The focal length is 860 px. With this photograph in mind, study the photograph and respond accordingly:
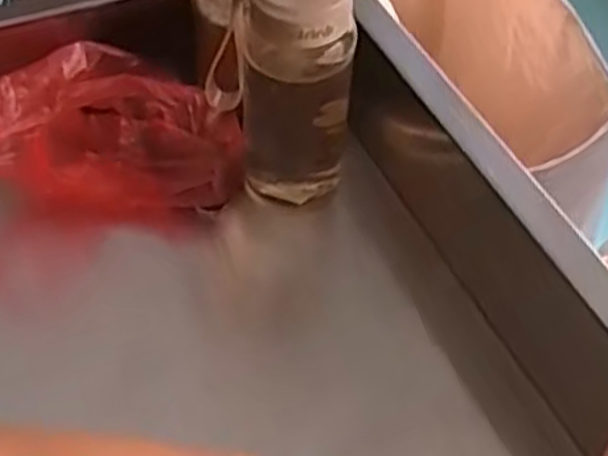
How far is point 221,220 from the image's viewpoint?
2.332 ft

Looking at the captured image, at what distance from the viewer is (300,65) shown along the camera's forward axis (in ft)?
1.979

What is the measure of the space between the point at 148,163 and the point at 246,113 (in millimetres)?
90

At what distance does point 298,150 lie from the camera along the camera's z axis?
713mm

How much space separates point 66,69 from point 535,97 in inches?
33.86

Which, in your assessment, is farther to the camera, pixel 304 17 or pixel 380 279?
pixel 380 279

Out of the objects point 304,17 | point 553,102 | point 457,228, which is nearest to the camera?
point 304,17

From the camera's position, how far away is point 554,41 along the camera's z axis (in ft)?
4.119

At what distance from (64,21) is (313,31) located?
0.250m

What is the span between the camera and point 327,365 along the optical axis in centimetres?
67.1

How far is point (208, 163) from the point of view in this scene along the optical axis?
0.678 meters

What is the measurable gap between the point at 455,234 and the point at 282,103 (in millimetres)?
164

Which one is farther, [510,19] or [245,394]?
[510,19]

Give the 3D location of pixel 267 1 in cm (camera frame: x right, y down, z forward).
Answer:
(-2.4, -14.6, 56.8)

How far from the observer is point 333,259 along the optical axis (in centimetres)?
67.4

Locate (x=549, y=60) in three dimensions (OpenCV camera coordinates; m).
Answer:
(0.348, -0.238, 1.274)

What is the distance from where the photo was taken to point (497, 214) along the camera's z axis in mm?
639

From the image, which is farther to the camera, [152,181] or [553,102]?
[553,102]

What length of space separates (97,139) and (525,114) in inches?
32.83

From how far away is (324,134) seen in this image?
2.306 ft

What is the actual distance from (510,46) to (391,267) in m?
0.797

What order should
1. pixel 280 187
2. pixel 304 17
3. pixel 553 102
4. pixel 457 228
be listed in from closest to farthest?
pixel 304 17 < pixel 457 228 < pixel 280 187 < pixel 553 102

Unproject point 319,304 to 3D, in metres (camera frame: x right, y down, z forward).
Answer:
(0.012, 0.060, 0.676)
